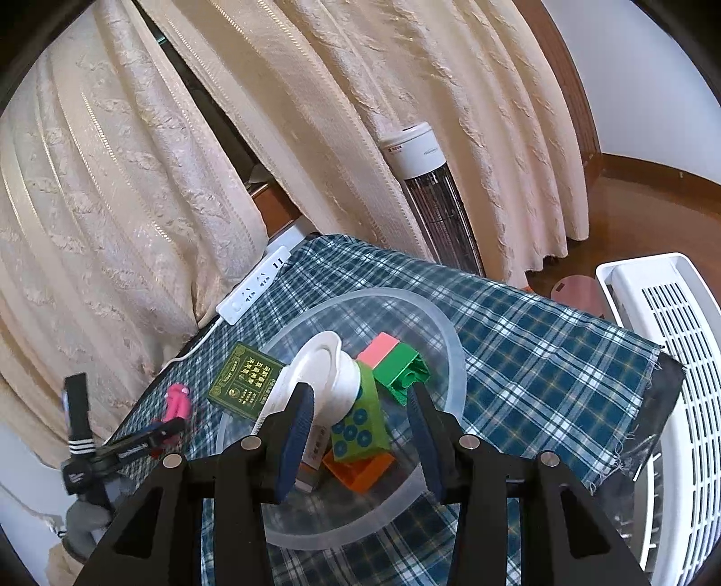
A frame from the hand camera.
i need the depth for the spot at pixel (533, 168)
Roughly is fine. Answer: 31 inches
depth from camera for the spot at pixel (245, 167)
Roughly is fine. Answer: 22 inches
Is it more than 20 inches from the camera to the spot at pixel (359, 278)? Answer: no
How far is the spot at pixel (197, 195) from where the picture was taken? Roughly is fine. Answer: 15 inches
